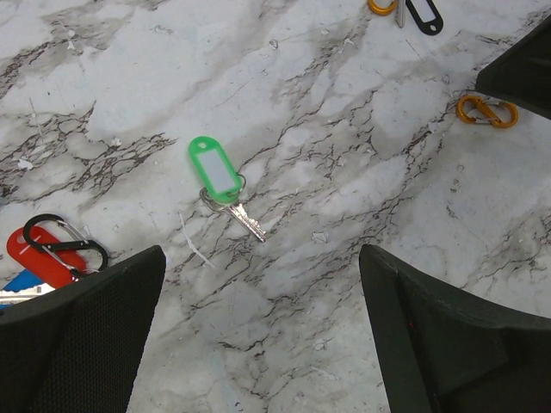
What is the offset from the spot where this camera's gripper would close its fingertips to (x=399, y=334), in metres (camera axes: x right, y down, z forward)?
(0.044, 0.020, -0.045)

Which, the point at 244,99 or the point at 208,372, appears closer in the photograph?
the point at 208,372

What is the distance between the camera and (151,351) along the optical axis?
200mm

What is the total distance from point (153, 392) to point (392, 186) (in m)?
0.203

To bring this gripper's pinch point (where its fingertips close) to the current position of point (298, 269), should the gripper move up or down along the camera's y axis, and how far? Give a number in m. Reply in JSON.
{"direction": "down", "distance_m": 0.020}

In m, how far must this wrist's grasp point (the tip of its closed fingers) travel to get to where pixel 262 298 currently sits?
0.075

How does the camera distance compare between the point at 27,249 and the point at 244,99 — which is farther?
the point at 244,99

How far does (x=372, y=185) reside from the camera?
23.8cm

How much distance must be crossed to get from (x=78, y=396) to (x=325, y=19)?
0.273 metres

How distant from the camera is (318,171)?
23.4 centimetres

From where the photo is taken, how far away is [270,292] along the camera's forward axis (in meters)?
0.215

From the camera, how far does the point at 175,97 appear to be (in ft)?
0.752

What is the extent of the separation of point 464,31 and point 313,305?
251 millimetres

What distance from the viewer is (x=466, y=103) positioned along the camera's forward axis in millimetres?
260

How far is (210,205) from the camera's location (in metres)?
0.218

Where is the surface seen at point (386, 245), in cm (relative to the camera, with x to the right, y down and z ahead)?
(7.4, 2.4, 23.1)

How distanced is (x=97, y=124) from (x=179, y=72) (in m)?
0.065

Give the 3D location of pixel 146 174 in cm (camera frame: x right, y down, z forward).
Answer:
(-8.5, -2.4, 21.7)

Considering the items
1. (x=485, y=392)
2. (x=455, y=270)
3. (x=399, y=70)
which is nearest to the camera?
(x=485, y=392)

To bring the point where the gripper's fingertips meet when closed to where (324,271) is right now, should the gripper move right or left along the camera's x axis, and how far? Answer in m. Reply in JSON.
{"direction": "right", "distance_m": 0.037}

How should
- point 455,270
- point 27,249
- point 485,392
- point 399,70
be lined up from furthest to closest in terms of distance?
point 399,70, point 455,270, point 27,249, point 485,392

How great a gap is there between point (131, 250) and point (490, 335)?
0.645 feet

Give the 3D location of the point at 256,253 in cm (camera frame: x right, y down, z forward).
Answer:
(-1.5, 2.7, 21.8)

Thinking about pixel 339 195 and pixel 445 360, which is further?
pixel 339 195

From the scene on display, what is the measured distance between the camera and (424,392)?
87 mm

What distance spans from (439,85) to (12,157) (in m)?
0.303

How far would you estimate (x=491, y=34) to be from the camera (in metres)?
0.276
